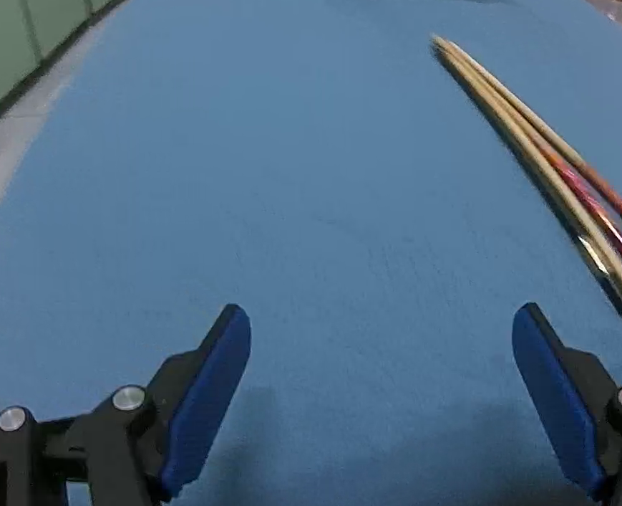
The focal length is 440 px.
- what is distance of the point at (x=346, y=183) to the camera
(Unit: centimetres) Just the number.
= 21.2
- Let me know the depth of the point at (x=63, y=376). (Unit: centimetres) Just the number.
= 15.1
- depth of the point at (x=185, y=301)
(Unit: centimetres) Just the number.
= 17.4
